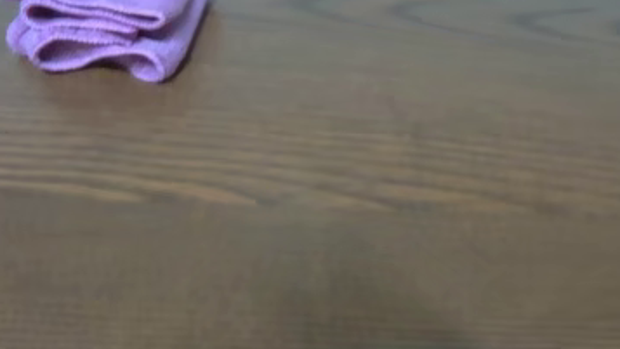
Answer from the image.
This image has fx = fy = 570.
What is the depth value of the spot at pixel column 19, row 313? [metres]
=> 0.272
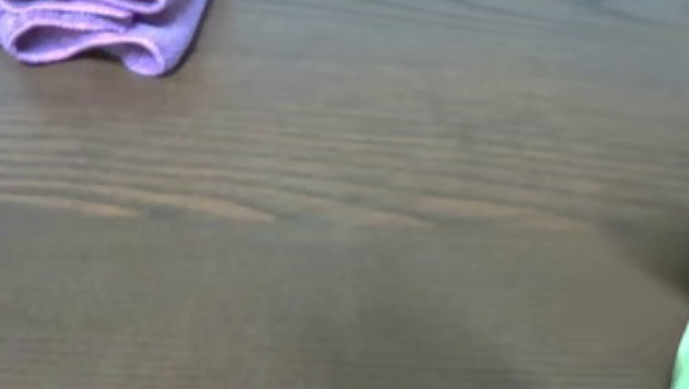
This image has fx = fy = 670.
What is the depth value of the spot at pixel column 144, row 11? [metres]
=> 0.399
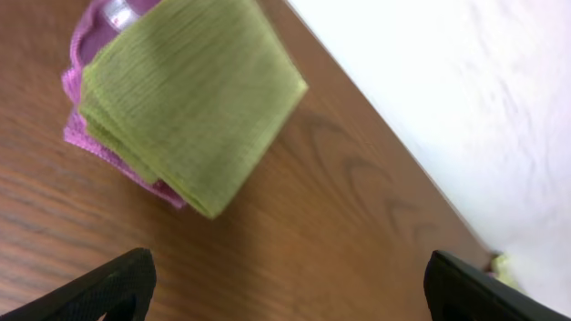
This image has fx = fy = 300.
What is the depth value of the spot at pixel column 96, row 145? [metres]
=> 0.210
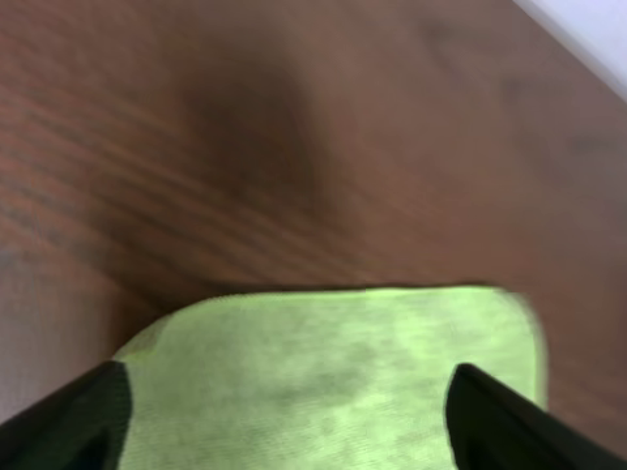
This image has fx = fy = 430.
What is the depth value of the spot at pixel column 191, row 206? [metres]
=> 0.215
